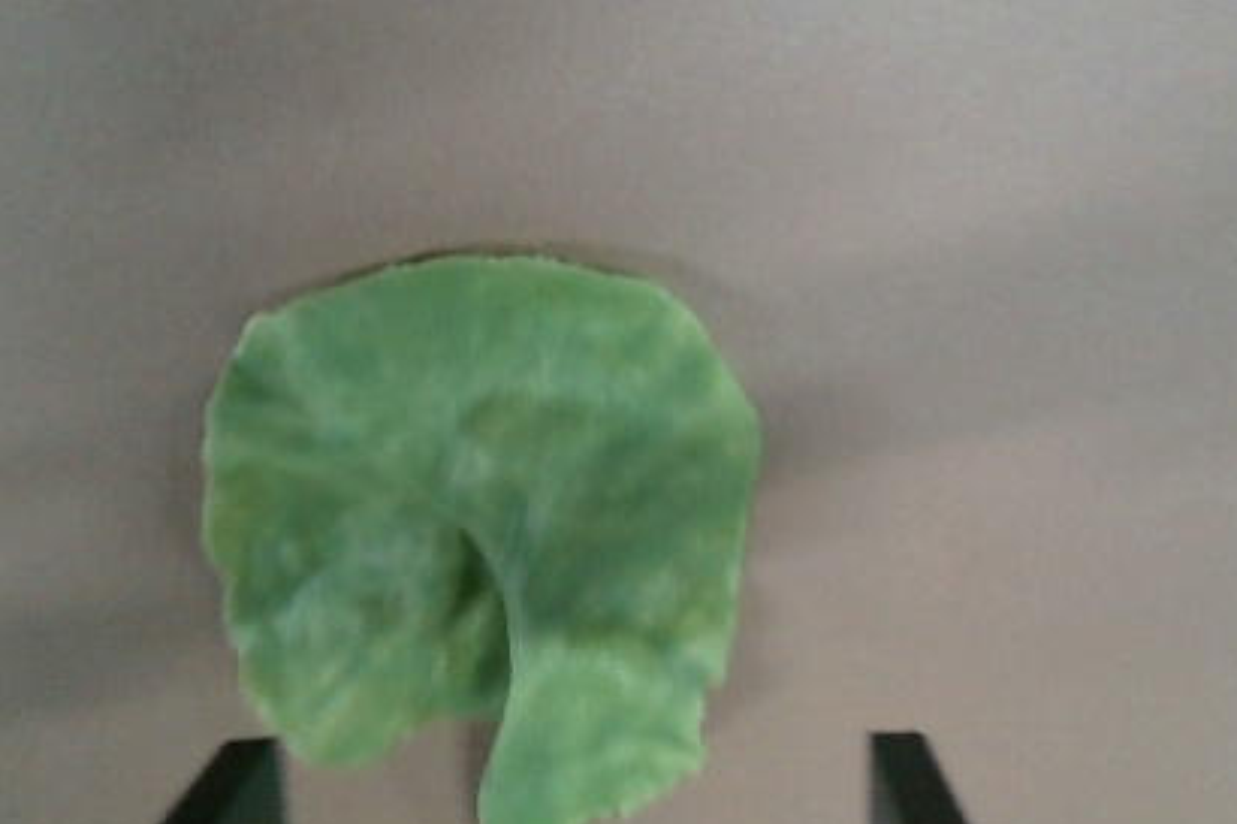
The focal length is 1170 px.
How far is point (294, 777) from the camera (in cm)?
25.1
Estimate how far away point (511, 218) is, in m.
0.203
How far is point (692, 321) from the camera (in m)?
0.215
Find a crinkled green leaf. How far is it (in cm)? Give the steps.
Location: (484, 463)
Endpoints: (207, 529), (735, 605)
Size in pixels = sqrt((735 - 207)**2 + (605 - 529)**2) = 533 px
Real size ~ 10.4 cm
Depth = focal length * real size / size in pixels = 1170 * 10.4 / 533 = 22.8 cm
